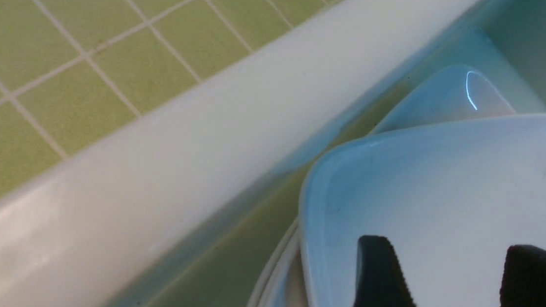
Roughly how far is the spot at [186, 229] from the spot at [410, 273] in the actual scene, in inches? 7.1 inches
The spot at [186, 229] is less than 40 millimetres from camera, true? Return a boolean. false
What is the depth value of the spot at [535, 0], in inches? 12.4 inches
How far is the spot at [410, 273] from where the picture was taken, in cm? 22.0 centimetres
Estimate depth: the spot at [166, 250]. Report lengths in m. 0.065 metres
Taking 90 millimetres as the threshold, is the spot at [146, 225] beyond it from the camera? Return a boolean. false
